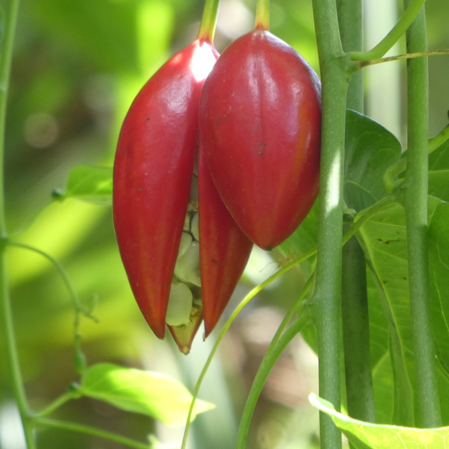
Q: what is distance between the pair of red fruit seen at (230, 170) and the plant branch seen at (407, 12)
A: The Euclidean distance from the pair of red fruit seen at (230, 170) to the plant branch seen at (407, 12) measures 6.1 centimetres.
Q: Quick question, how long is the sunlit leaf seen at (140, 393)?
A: The overall length of the sunlit leaf seen at (140, 393) works out to 4.5 centimetres.
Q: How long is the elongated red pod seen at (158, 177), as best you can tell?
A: From one end to the other, the elongated red pod seen at (158, 177) is roughly 7.3 centimetres.
